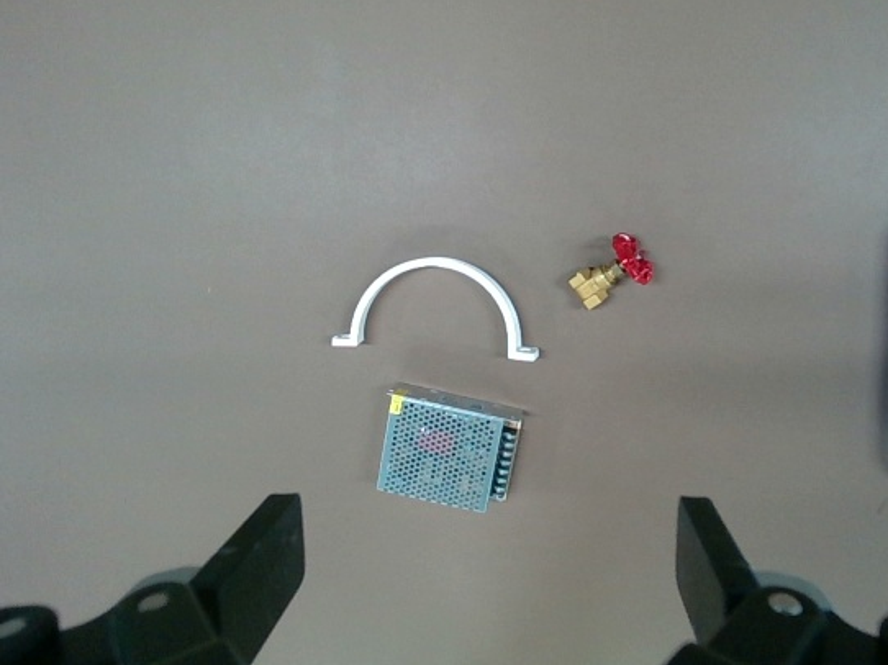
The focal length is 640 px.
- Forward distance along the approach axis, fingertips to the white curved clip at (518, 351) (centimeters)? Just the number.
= 43.7
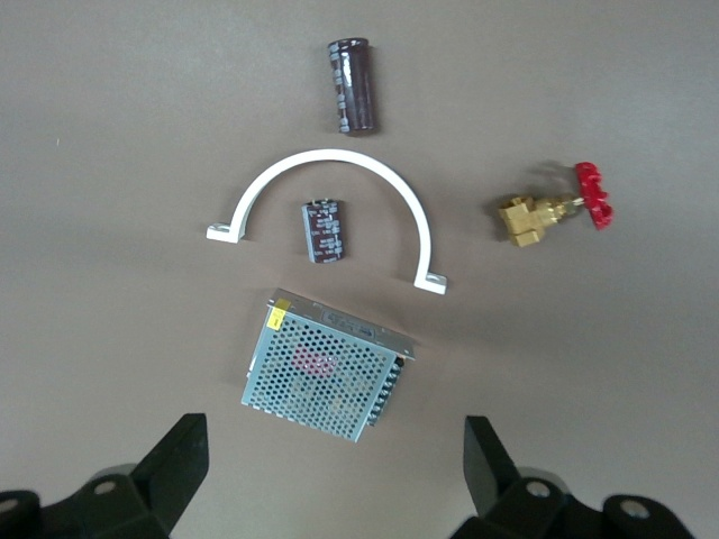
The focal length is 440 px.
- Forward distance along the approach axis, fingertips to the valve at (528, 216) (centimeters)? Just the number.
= 17.7
